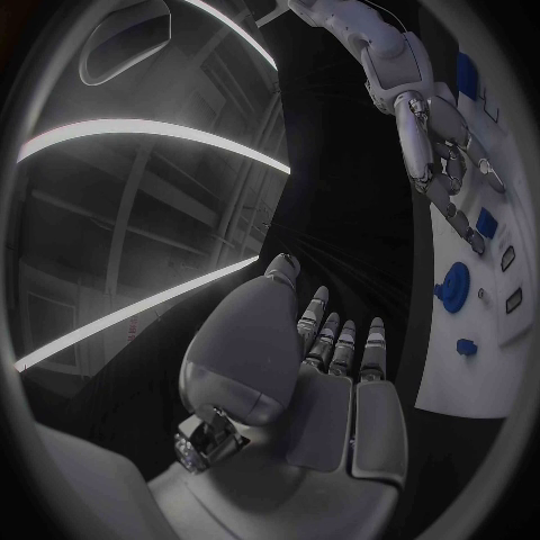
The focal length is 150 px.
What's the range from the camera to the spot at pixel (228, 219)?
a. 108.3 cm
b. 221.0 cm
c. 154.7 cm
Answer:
b. 221.0 cm
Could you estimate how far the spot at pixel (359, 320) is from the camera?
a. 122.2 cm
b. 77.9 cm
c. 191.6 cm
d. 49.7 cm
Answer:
b. 77.9 cm
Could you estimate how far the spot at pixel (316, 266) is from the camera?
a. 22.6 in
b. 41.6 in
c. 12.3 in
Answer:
b. 41.6 in
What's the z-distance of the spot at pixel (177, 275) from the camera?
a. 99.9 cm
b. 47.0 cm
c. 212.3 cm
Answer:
c. 212.3 cm
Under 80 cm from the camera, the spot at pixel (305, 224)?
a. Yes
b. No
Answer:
b. No
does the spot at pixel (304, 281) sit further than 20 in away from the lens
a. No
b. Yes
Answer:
b. Yes
